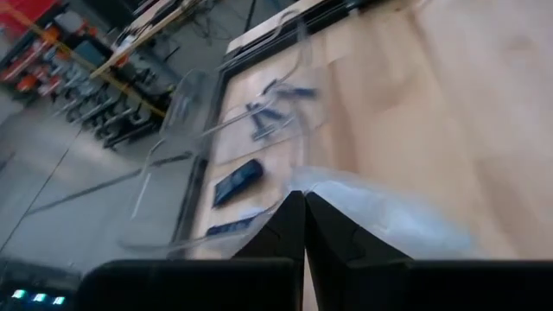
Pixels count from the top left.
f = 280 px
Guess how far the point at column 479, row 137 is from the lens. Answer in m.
I'd estimate 0.276 m.
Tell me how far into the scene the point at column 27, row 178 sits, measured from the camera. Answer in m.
3.982 m, roughly.
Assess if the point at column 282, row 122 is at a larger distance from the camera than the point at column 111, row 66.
No
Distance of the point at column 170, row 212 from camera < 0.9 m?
Yes
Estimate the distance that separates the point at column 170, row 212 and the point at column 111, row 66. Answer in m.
Around 2.343 m.
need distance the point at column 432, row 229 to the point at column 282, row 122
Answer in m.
It's about 0.271 m.
